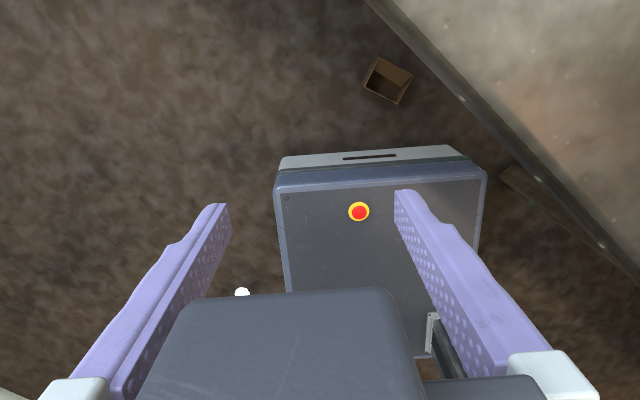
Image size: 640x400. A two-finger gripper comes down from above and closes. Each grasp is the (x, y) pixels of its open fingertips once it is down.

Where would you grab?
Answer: [[357, 197], [360, 226]]

